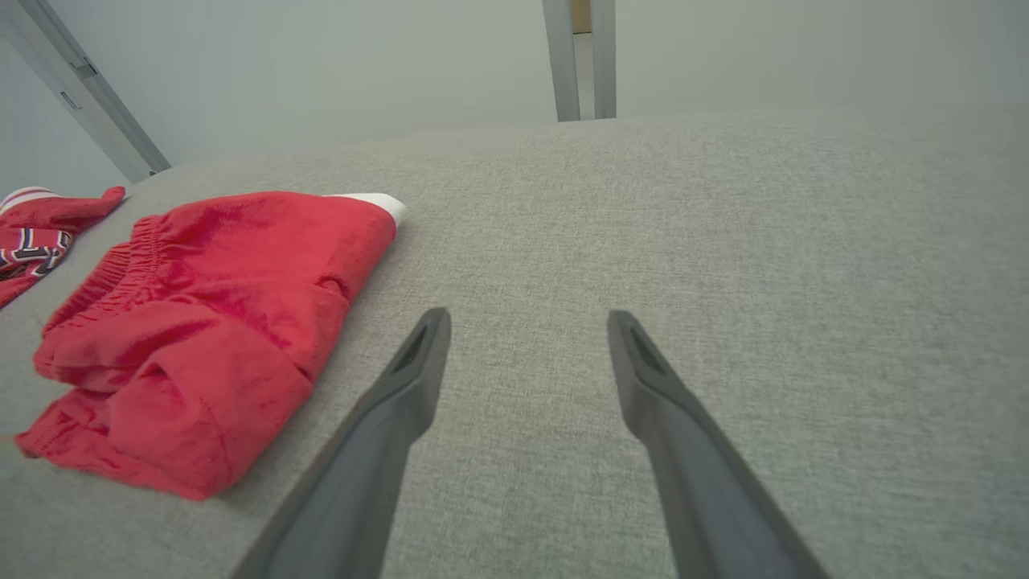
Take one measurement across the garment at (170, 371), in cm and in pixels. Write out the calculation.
Actual size ≈ 14.7 cm
Endpoints: (114, 478), (266, 192)
Size in the image = √((266 − 114)² + (478 − 192)²) = 324 px
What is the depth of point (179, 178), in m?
0.441
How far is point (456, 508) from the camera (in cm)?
13.1
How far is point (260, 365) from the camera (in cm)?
15.0
